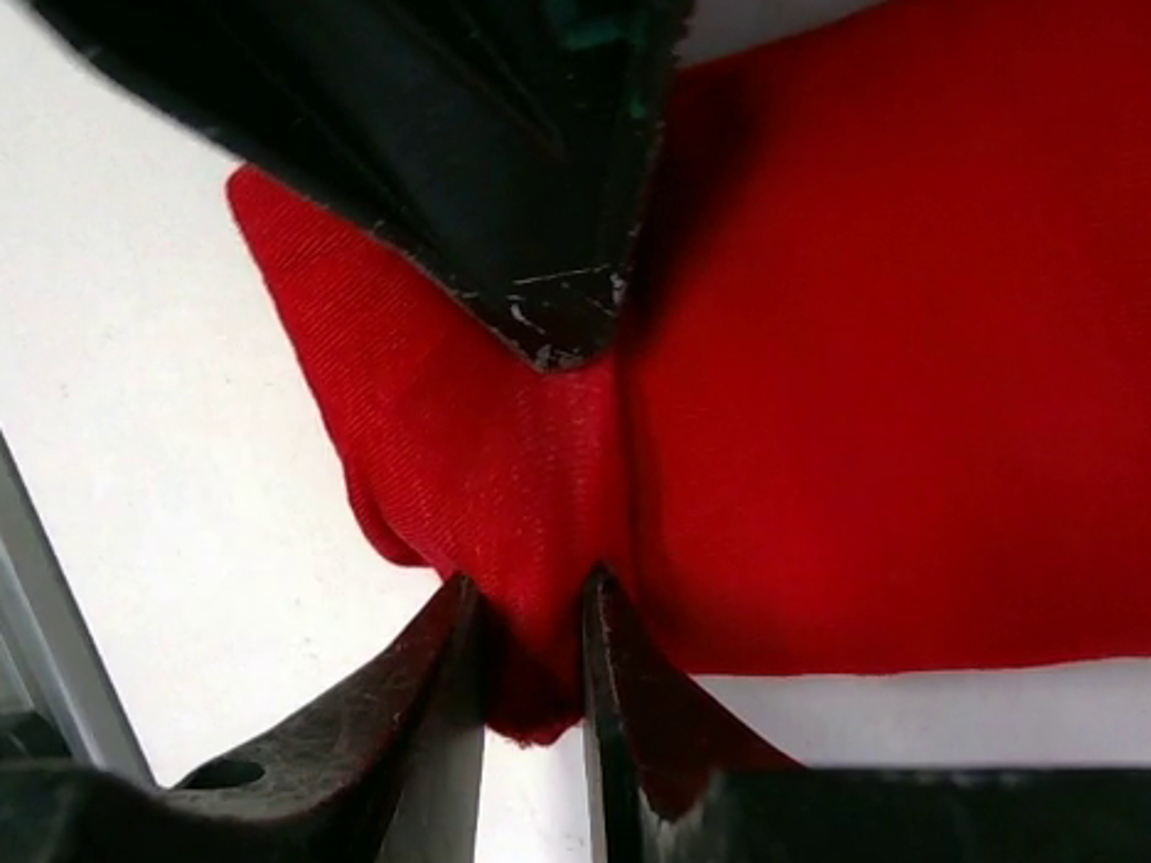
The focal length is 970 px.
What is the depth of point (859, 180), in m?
0.119
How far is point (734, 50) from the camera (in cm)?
12.6
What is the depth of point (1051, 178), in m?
0.109
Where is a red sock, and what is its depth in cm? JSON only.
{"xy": [970, 379], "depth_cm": 12.0}
